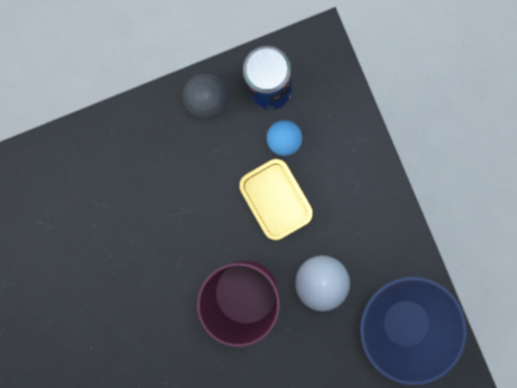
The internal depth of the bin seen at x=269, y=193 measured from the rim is 2.6cm.
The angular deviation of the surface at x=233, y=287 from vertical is 90 deg.
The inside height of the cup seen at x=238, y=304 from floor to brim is 11.7cm.
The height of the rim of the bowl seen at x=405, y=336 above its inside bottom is 5.3cm.
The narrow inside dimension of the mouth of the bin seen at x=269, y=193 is 5.6cm.
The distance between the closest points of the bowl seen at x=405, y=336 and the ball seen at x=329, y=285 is 2.7cm.
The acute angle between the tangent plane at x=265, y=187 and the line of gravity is 90 deg.
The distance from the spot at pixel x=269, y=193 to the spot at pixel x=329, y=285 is 14.6cm.
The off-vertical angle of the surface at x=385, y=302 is 37 deg.
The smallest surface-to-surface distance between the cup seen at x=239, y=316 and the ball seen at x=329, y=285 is 2.1cm.
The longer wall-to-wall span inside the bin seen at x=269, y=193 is 8.1cm.
